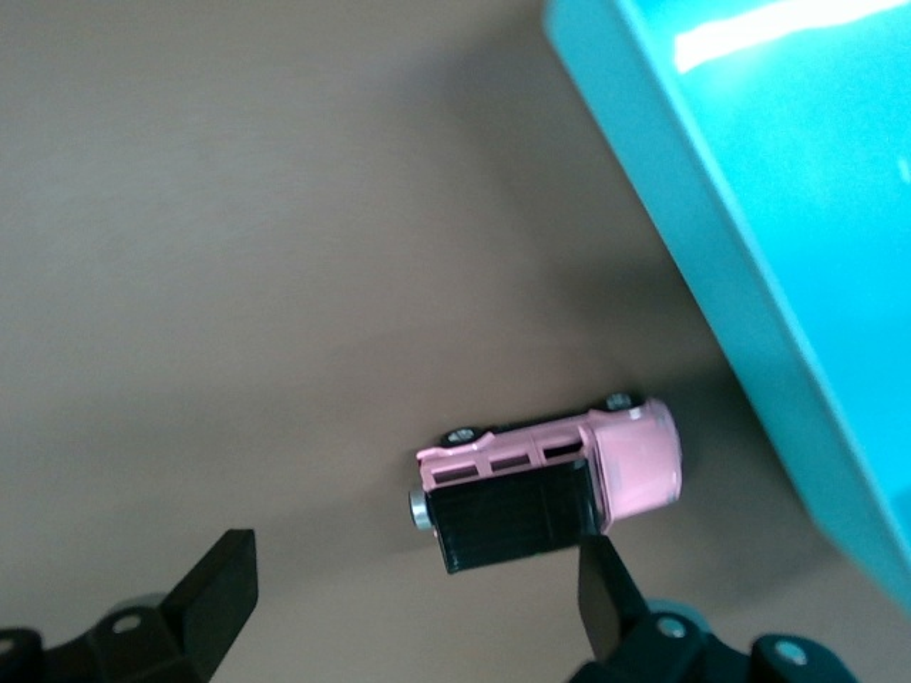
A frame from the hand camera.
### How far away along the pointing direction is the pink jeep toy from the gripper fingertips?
76 mm.

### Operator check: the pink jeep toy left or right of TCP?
Right.

